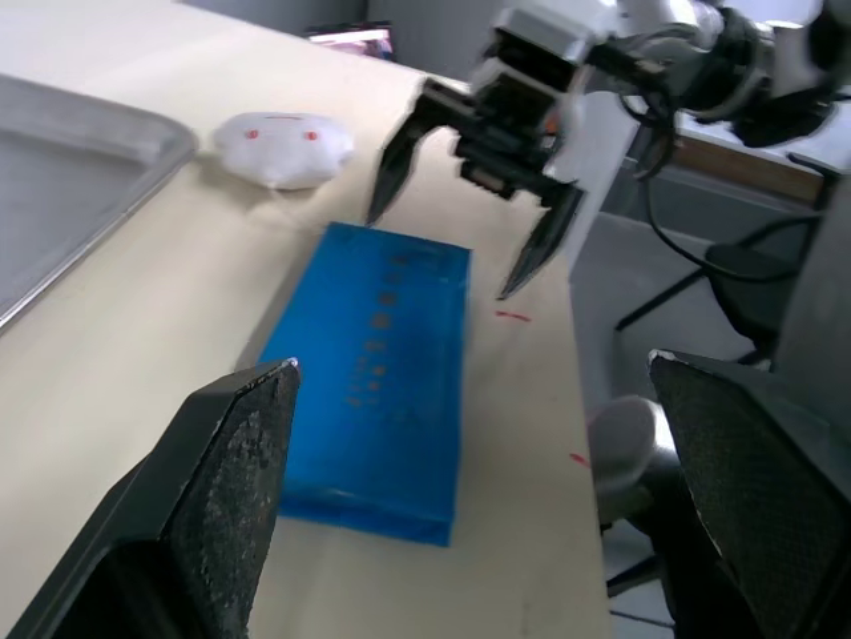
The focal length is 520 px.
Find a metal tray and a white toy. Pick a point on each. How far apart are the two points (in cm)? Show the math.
Metal tray: at (84, 159), depth ~ 34.2 cm
White toy: at (287, 152), depth ~ 34.6 cm
Gap across the image ~ 13.5 cm
Depth gap = 34.6 - 34.2 = 0.4 cm
Straight-line distance = sqrt(gap across the image**2 + depth gap**2) = sqrt(13.5**2 + 0.4**2) = 13.5 cm
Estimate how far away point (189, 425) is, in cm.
6.9
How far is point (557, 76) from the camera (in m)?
0.236
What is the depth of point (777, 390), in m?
0.072
